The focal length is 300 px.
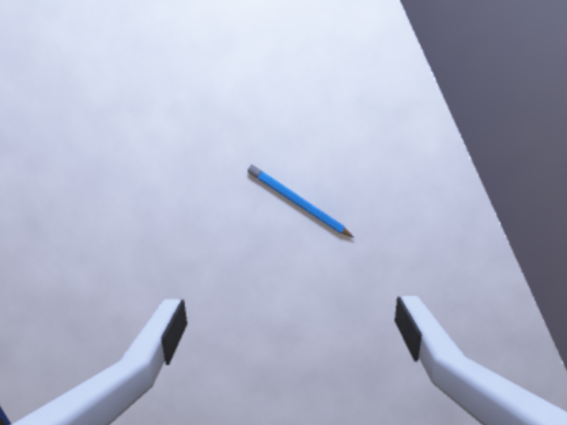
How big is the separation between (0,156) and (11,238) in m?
0.08

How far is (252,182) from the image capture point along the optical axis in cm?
30.3

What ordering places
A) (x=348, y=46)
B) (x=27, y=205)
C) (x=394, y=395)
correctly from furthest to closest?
(x=394, y=395) → (x=27, y=205) → (x=348, y=46)

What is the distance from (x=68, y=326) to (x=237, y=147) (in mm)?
259

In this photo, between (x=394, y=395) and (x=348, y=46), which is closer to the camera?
(x=348, y=46)

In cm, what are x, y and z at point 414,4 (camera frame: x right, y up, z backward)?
(34.7, 55.7, -77.5)

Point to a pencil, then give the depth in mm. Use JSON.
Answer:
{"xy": [298, 200], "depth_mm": 297}

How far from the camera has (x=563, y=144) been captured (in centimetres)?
57.8

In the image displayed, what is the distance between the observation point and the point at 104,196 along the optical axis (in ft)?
1.00

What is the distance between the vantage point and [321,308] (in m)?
0.32

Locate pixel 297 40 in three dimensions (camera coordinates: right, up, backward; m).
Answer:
(0.013, 0.169, -0.285)

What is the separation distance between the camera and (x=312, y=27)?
0.28m

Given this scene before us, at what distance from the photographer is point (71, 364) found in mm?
328

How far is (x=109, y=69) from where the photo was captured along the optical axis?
289 millimetres

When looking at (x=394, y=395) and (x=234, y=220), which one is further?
(x=394, y=395)

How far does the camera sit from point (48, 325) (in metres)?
0.32

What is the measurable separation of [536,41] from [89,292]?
0.79m

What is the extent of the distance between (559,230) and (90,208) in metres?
0.93
